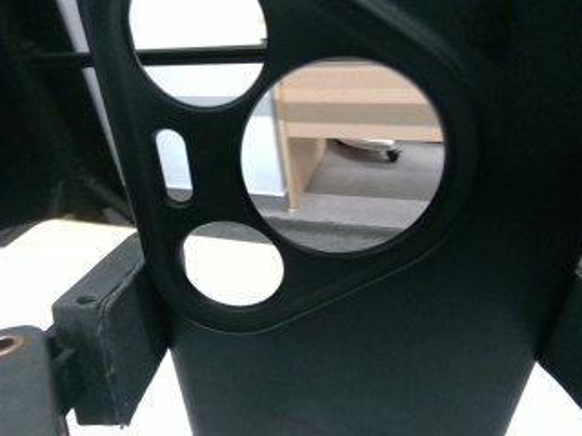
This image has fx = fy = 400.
Estimate depth: the flat phone case located at (359,273).
Answer: roughly 2.7 in
How far is pixel (24,31) from me, looking through this camera?
Answer: roughly 47.4 in
Distance of pixel (206,191) from the lens?
Answer: roughly 2.6 in
Guess how far pixel (330,402) is from the lens.
Answer: roughly 3.3 in
how far away is pixel (108,347) from the camera in this shot
Answer: roughly 2.6 in
Estimate the camera's range to pixel (402,89).
Answer: roughly 49.7 in
How far does pixel (531,300) lie from the point of view of this shot?
Answer: roughly 2.7 in
So how far away from us is pixel (364,22) in this picture?
Answer: roughly 2.0 in
